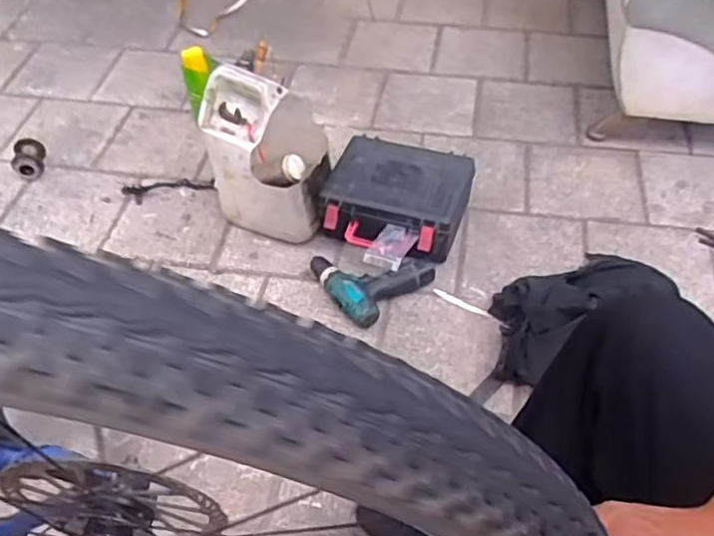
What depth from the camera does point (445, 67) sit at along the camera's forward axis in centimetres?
176.6

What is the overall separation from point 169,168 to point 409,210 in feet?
2.011

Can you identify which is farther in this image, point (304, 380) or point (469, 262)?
point (469, 262)

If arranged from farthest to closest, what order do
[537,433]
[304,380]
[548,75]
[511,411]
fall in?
[548,75] → [511,411] → [537,433] → [304,380]

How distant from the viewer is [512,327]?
1.151 metres

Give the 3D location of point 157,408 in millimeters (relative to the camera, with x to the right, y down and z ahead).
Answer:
(-57, 40, 185)

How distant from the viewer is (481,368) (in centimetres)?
114.3

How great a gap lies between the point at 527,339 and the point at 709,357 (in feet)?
1.562

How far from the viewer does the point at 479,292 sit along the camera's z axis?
1.257 meters

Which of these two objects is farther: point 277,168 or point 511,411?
point 277,168

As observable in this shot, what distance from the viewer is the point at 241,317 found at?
202 mm

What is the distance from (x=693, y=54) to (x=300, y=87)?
0.908m

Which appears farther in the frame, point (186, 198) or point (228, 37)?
point (228, 37)

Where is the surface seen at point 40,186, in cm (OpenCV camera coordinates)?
(-71.5, -18.3, 148.8)

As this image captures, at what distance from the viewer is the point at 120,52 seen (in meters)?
1.798

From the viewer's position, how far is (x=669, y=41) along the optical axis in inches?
50.44

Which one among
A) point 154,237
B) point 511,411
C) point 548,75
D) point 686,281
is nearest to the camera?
point 511,411

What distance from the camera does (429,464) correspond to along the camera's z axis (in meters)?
0.214

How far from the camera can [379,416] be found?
0.681ft

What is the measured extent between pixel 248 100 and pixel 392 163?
0.306 m

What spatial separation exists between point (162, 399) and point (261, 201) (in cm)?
110.0

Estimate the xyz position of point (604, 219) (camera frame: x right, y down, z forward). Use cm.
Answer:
(52.3, -10.2, 137.6)

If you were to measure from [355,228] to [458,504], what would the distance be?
3.517ft
